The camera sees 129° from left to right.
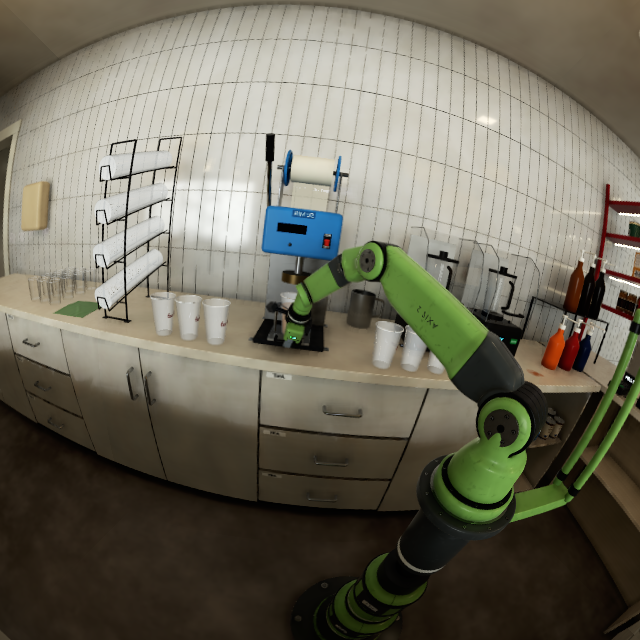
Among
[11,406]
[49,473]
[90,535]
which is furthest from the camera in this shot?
[11,406]

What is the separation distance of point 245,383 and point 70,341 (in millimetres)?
790

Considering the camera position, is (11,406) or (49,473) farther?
(11,406)

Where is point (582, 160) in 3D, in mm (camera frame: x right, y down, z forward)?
(1744, -1060, 1079)

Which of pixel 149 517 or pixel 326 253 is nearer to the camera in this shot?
pixel 326 253

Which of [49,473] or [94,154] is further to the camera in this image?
[94,154]

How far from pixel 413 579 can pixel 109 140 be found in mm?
2252

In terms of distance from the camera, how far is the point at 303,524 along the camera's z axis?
1089mm

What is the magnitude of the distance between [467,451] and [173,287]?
4.925ft

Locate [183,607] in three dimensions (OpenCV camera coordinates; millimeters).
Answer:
(-508, 1070, 568)

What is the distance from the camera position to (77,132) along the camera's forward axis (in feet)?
3.443

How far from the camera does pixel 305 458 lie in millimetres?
978

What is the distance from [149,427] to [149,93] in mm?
1736

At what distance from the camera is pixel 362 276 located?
490 mm

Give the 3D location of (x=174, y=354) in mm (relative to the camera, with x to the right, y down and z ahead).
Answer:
(-467, 111, 822)

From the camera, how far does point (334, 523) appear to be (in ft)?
3.650

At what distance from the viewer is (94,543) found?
665 mm

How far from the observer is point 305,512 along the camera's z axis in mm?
1160

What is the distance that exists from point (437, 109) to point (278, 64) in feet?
2.767

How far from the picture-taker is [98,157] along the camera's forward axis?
112.6cm

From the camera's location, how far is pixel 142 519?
2.926 ft

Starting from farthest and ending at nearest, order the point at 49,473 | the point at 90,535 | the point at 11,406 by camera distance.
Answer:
the point at 11,406, the point at 49,473, the point at 90,535

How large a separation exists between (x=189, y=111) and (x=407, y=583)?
1.965m
